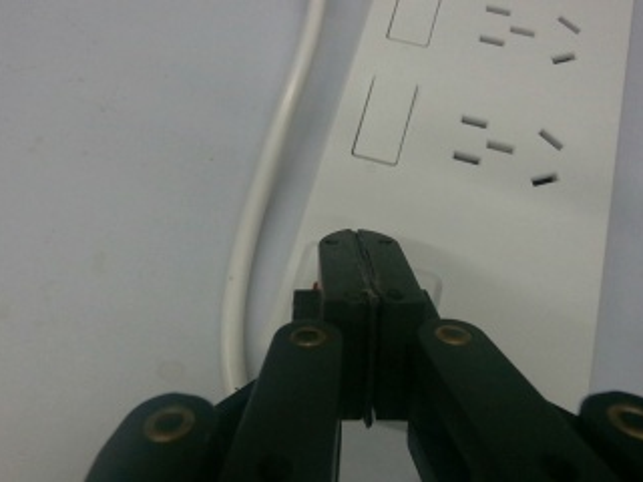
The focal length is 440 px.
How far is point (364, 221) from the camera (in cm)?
12.4
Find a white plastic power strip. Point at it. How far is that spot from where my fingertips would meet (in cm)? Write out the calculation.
Where the fingertips would meet: at (351, 266), depth ≈ 11.2 cm
White plastic power strip: at (469, 155), depth ≈ 13.0 cm
Forward = object depth − fingertip depth = 13.0 − 11.2 = 1.8 cm
Right of the fingertips ≈ 3.6 cm
Down from the fingertips ≈ -3.2 cm
Straight-line distance = √(forward² + right² + down²) = √(1.8² + 3.6² + (-3.2)²) = 5.1 cm
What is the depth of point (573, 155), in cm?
13.0
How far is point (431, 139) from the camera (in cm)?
13.1
